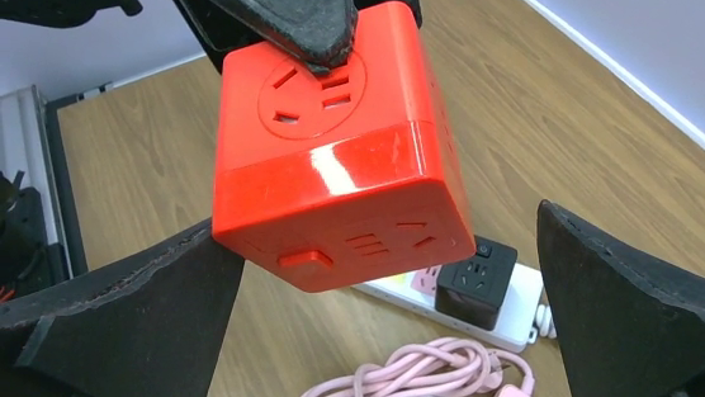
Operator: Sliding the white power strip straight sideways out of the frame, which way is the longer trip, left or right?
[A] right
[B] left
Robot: B
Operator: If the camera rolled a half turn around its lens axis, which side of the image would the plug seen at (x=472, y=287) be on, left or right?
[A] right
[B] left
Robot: B
